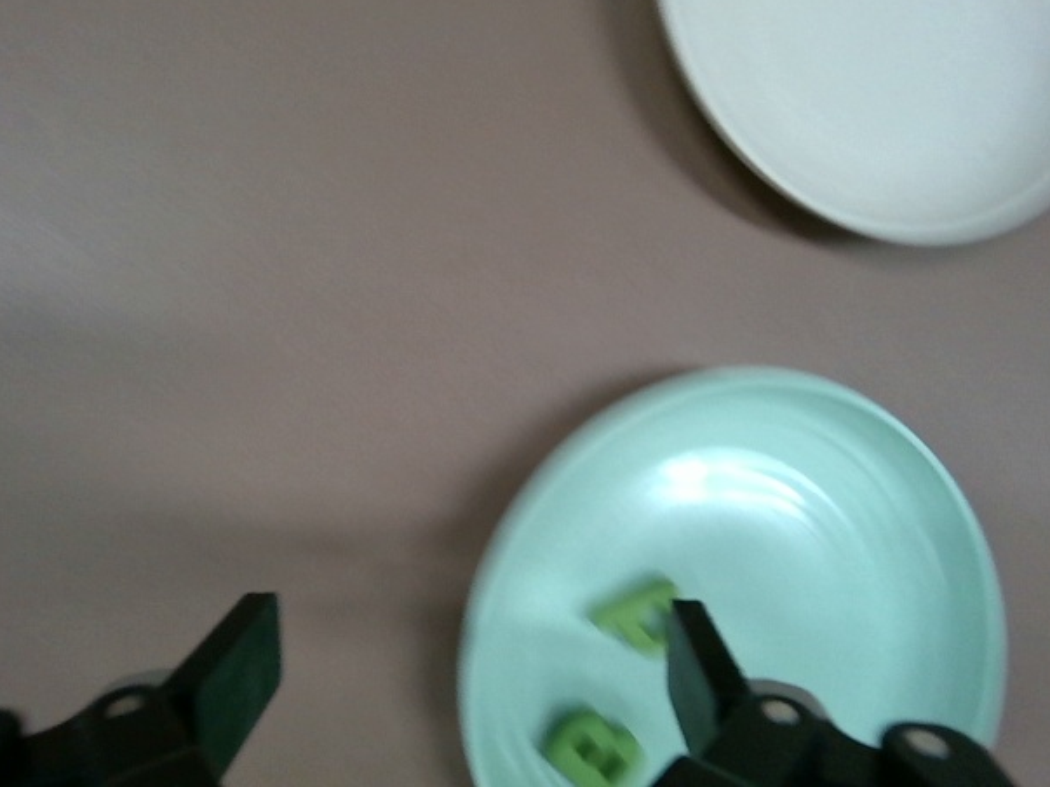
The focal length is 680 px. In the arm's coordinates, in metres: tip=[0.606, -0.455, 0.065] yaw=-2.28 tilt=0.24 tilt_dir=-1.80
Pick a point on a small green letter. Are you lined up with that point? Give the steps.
Small green letter: at (591, 751)
Spot straight below the gripper: (445, 563)
Offset right in the picture ≈ 0.048 m
Offset up in the picture ≈ -0.065 m
Picture right, in the arm's axes = (cos(yaw), sin(yaw)) = (cos(-2.28), sin(-2.28)) = (-0.651, -0.759)
Picture up, in the arm's axes = (-sin(yaw), cos(yaw)) = (0.759, -0.651)
Move = offset right × picture right + offset up × picture up = 0.048 × (-0.651, -0.759) + (-0.065) × (0.759, -0.651) = (-0.081, 0.006) m
Goal = tip + move = (0.606, -0.455) + (-0.081, 0.006) = (0.525, -0.449) m
Distance to move = √((-0.081)² + 0.006²) = 0.081 m
Lined up (within 0.02 m)? 0.081 ≥ 0.02, so no
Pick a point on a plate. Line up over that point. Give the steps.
Plate: at (761, 491)
Spot straight below the gripper: (445, 563)
Offset right in the picture ≈ 0.118 m
Offset up in the picture ≈ 0.019 m
Picture right, in the arm's axes = (cos(yaw), sin(yaw)) = (cos(-2.28), sin(-2.28)) = (-0.651, -0.759)
Picture up, in the arm's axes = (-sin(yaw), cos(yaw)) = (0.759, -0.651)
Move = offset right × picture right + offset up × picture up = 0.118 × (-0.651, -0.759) + 0.019 × (0.759, -0.651) = (-0.062, -0.102) m
Goal = tip + move = (0.606, -0.455) + (-0.062, -0.102) = (0.544, -0.557) m
Distance to move = √((-0.062)² + (-0.102)²) = 0.119 m
Lined up to begin with (within 0.02 m)? 0.119 ≥ 0.02, so no
